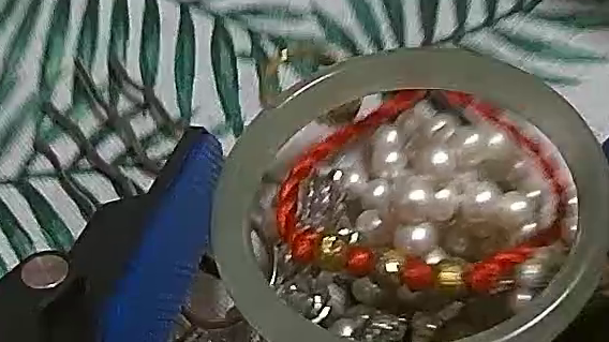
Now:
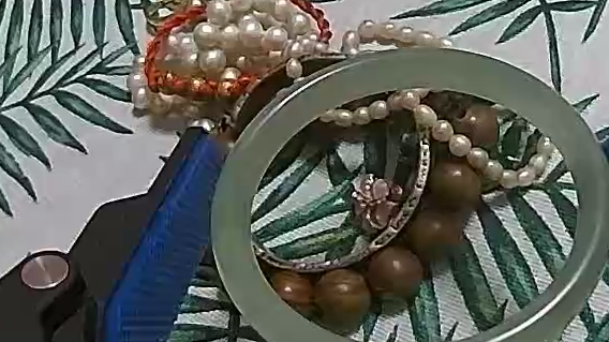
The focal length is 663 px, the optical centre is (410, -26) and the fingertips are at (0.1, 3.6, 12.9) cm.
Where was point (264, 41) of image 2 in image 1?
[496, 222]
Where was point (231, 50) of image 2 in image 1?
[444, 227]
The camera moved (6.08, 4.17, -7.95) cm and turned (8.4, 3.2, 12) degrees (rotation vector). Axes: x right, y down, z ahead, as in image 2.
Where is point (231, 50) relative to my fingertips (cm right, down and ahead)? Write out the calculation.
In image 1: (444, 227)
Lens distortion: significant, but it mostly cancels in the depth
With the camera's turn undone = (444, 227) rotated by (-8.4, -3.2, -12) degrees = (474, 334)
Disparity in y = 334 - 50 = 284 px
Pixels from centre = 334 - (-26) = 360 px
Depth = (focal length * move down - pixels from centre * move ahead) / disparity = (663 * 4.17 - 360 * (-7.95)) / 284 = (2764.71 - (-2862)) / 284 = 5626.71 / 284 = 19.8 cm
Right of the camera: about -5.5 cm
Down from the camera: about 2.4 cm
From the fingertips = (right, down, depth) - fingertips = (-5.5, 2.4, 19.8) - (0.1, 3.6, 12.9) = (-5.6, -1.2, 6.9) cm
Between the fingers? no
